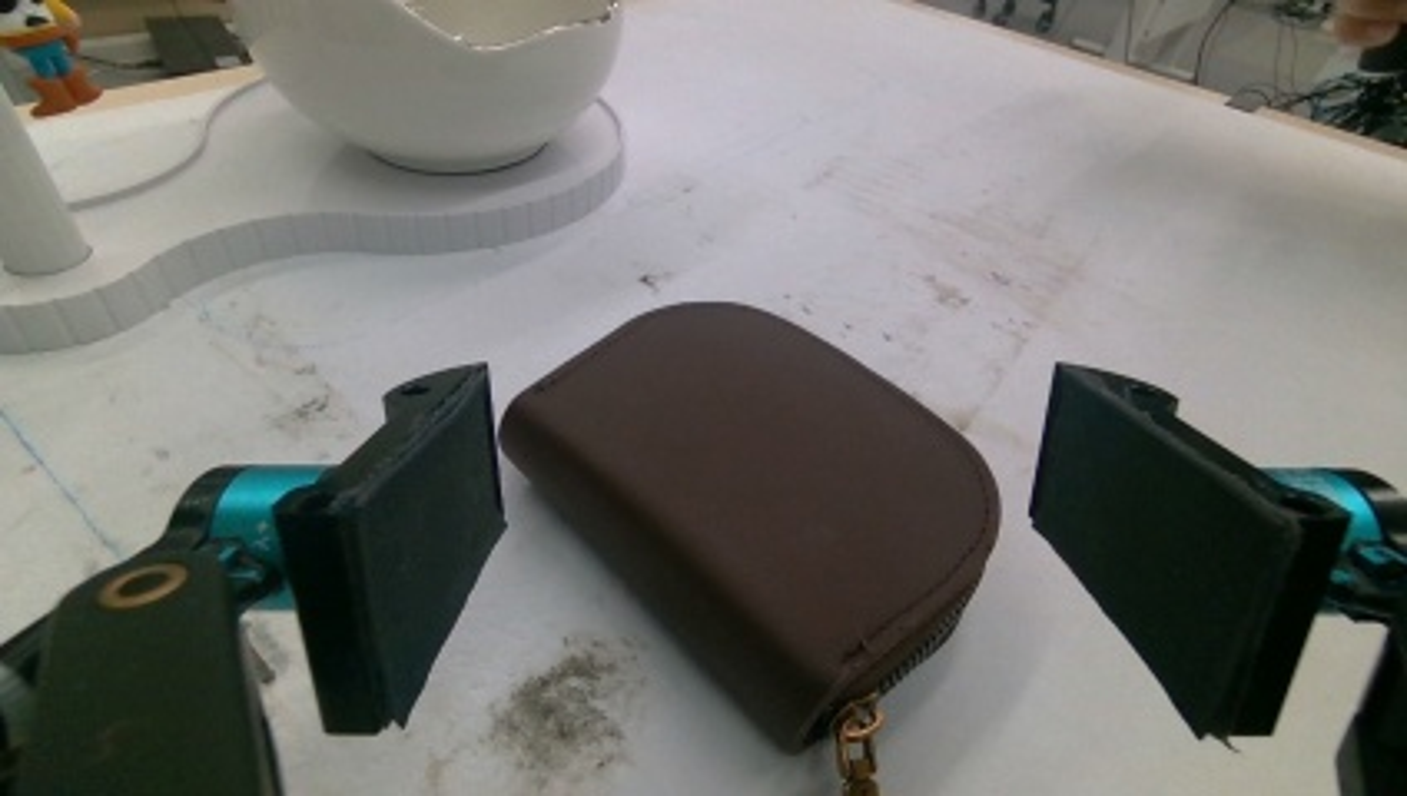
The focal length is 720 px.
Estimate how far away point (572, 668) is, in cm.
15.3
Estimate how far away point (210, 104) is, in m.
0.317
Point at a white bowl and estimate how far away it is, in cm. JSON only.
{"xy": [446, 81], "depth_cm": 23.3}
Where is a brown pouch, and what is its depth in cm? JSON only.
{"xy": [778, 499], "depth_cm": 16.1}
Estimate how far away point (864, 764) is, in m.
0.133
